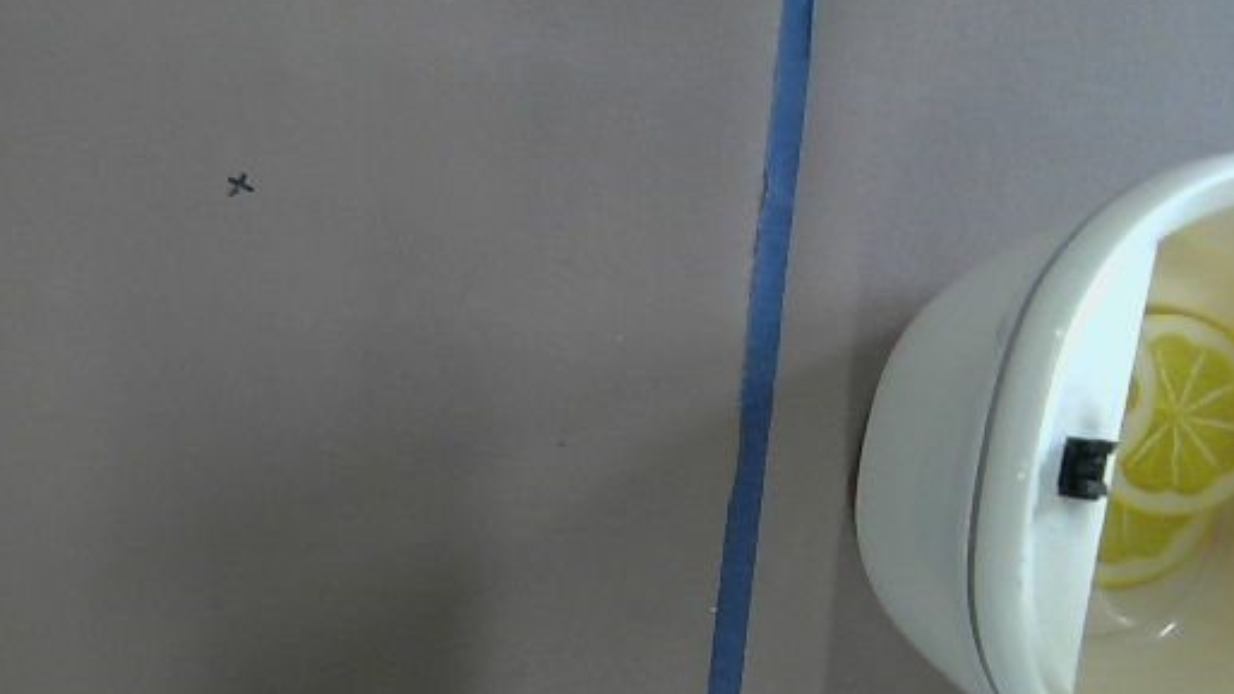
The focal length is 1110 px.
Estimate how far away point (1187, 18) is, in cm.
33.2
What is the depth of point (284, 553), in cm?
35.4
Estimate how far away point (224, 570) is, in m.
0.35
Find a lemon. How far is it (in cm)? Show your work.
Pixel: (1194, 431)
Edges: (1179, 515), (1213, 326)
Size in the image = √((1213 − 1179)² + (515 − 326)²) = 192 px
Physical size ≈ 5.6 cm
Depth = focal length × physical size / size in the image = 1110 × 5.6 / 192 = 32.4 cm
